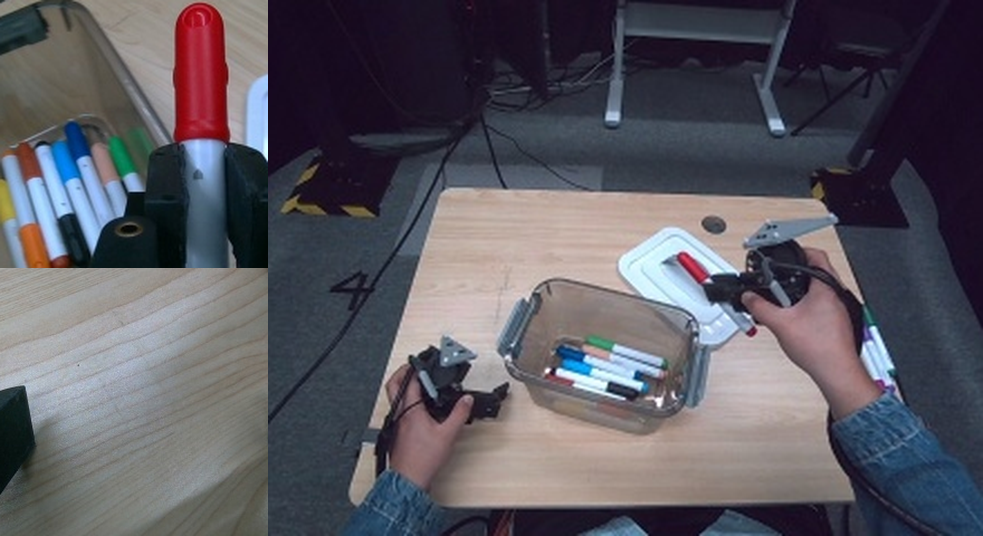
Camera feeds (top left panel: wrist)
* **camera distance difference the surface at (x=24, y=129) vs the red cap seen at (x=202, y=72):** 27.6 cm.
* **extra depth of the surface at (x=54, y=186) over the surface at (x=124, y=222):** 24.9 cm.
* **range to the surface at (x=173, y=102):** 37.5 cm.
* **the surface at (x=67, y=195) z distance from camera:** 31.5 cm.
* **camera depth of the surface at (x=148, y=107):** 21.7 cm.
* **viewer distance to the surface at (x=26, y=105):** 36.3 cm.
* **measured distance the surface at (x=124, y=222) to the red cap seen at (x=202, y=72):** 6.0 cm.
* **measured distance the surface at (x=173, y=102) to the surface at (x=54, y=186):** 15.1 cm.
